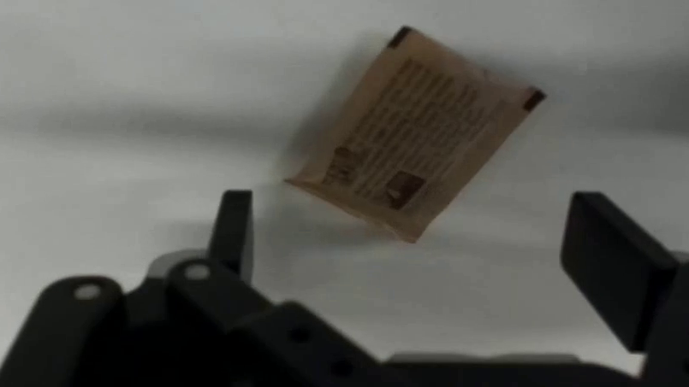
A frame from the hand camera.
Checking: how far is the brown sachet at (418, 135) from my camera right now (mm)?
177 mm

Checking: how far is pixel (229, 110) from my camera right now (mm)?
162 mm

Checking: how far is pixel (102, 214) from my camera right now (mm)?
178 mm

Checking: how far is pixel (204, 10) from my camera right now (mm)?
143 mm

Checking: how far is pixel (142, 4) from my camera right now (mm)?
140 mm

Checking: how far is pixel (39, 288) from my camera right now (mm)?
193 mm

